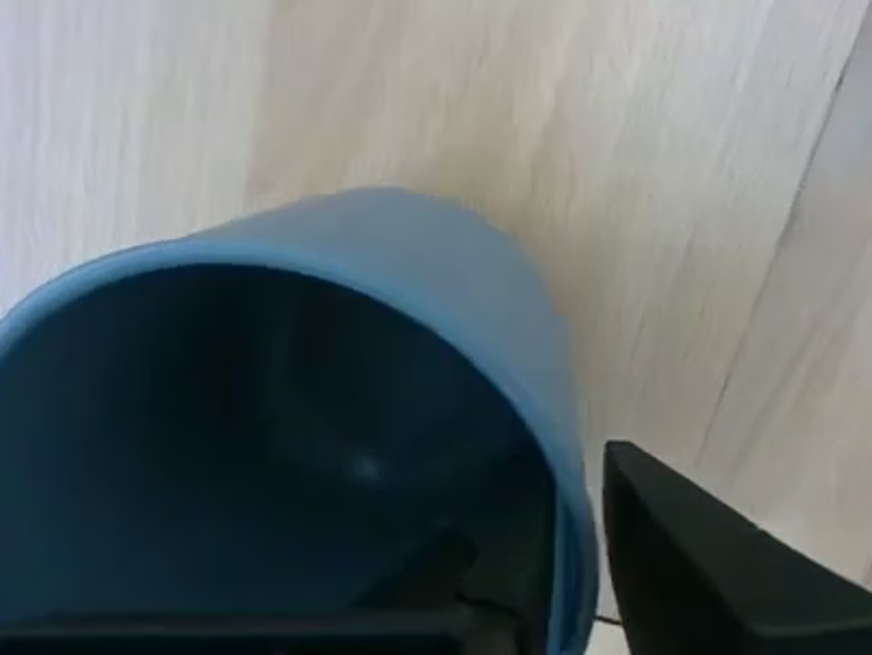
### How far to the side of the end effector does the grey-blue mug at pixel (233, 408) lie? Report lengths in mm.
It's 74 mm left.

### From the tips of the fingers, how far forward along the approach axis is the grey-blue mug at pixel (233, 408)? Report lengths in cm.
4.7 cm along the approach axis.

